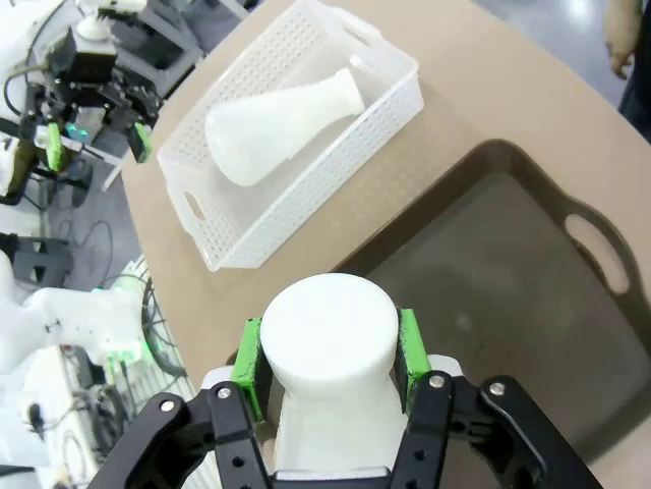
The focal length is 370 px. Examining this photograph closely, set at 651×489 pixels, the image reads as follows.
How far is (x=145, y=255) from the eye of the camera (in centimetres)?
54.3

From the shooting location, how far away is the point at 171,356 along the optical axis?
0.667 meters

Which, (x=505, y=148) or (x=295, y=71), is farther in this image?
(x=295, y=71)

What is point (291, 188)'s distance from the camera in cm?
33.2

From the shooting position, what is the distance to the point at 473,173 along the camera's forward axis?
31.3 centimetres

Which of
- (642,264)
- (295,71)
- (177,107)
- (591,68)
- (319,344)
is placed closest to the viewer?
(319,344)

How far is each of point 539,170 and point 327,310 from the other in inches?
9.58

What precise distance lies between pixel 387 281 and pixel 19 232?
3512 millimetres

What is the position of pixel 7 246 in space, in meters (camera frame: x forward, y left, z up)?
(1.887, 2.244, 0.042)

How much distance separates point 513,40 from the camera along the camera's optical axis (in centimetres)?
32.5

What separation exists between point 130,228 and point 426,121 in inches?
82.39

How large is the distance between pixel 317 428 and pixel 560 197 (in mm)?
265

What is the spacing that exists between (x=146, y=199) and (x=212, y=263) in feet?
0.957

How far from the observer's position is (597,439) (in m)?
0.224

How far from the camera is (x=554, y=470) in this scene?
6.2cm

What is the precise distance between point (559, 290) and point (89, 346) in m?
0.780

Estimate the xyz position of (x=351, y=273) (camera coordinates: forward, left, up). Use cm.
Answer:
(35.2, -2.4, -2.1)

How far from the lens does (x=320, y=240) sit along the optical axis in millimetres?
394

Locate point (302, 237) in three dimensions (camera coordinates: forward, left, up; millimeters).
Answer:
(405, 26, 16)

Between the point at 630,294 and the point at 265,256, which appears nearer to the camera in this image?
the point at 630,294

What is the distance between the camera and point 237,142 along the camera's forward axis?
0.369m

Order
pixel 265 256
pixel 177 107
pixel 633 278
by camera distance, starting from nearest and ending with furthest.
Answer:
pixel 633 278, pixel 265 256, pixel 177 107

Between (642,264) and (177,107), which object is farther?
(177,107)
